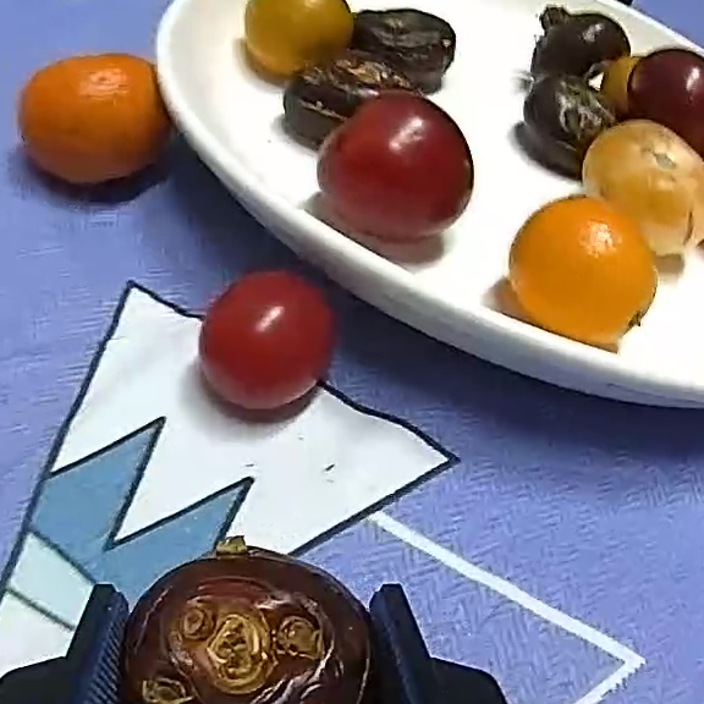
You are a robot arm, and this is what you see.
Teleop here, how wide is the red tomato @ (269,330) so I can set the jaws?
1.1 inches
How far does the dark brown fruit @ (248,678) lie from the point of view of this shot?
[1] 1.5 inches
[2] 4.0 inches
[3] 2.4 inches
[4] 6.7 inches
2
